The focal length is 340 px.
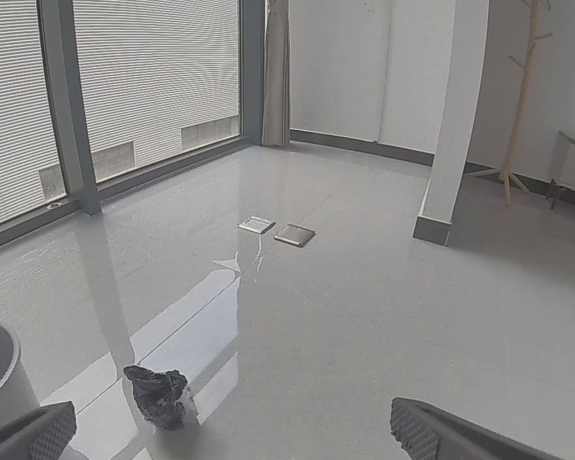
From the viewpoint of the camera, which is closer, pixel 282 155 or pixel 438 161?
pixel 438 161

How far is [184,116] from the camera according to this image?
194.4 cm

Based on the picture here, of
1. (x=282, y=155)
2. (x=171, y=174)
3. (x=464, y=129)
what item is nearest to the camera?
(x=464, y=129)

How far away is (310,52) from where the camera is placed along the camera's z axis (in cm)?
239.9

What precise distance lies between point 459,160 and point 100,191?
1544 mm

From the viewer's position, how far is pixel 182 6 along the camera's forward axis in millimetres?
1687

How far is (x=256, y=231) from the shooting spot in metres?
1.313

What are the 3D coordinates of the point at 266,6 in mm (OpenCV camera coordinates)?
(-104, -1583, 2139)

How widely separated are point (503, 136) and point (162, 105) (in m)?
2.182

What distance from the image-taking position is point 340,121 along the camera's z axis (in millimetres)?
2547

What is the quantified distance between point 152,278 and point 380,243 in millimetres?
853

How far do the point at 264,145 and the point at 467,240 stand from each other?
5.353 ft

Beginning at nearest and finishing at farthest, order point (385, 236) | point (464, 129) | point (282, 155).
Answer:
point (464, 129)
point (385, 236)
point (282, 155)

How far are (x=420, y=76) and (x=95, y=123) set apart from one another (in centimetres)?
207.2

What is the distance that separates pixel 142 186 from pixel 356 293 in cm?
125.0

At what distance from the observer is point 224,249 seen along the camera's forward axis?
118.0 cm

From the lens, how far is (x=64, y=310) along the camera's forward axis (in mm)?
802

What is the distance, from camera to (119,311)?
2.754 ft

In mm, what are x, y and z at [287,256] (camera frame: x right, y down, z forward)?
(1, 93, 1173)

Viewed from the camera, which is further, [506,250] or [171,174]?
[171,174]

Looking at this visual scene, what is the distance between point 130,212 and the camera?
4.535ft

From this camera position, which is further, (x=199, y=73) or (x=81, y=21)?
(x=199, y=73)

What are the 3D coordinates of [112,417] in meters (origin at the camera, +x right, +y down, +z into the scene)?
(-0.342, 0.383, 0.562)
